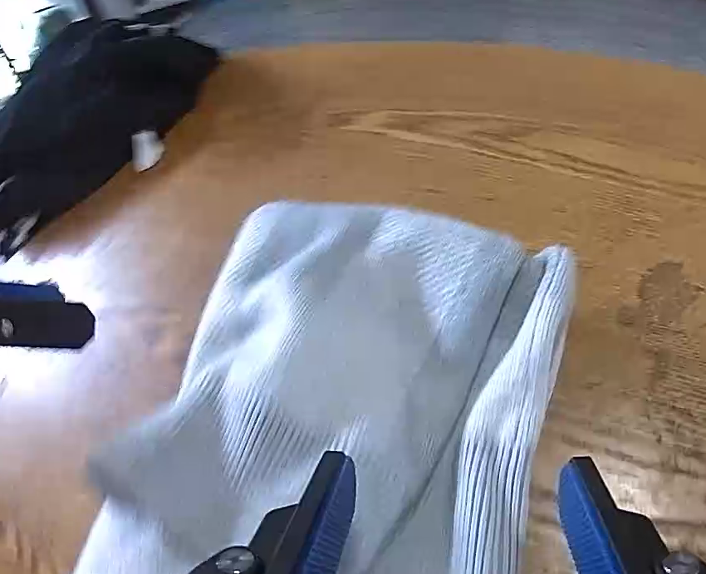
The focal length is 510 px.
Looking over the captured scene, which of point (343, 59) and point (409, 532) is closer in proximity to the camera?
point (409, 532)

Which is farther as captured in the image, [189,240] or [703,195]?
[189,240]

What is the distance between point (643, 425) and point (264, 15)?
220.0cm

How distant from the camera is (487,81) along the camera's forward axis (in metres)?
0.442

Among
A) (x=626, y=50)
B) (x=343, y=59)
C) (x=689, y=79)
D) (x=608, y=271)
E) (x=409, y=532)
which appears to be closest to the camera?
(x=409, y=532)

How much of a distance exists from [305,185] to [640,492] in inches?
12.84

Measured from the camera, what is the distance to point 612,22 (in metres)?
1.341

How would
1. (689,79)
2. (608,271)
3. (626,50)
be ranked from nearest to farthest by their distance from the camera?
(608,271), (689,79), (626,50)

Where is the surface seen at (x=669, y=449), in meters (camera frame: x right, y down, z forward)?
(0.157, 0.081, 0.212)

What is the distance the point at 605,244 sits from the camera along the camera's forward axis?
11.79 inches

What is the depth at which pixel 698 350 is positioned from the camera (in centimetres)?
23.8

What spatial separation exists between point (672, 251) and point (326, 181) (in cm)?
26.4

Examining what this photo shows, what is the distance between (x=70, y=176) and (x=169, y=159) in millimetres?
129

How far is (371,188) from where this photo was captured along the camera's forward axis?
1.263 ft

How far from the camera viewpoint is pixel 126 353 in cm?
35.5

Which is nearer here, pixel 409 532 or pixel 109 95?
pixel 409 532

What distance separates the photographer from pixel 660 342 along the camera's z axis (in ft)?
0.816

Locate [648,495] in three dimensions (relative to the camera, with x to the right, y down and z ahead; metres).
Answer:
(0.140, 0.101, 0.203)

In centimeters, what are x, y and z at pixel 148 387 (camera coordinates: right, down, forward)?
(-14.4, 6.6, 33.0)

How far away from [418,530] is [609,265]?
0.664 ft

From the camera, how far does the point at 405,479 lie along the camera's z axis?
0.644 feet

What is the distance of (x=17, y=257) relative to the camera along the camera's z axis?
0.501m

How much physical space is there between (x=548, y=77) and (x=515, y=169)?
143mm
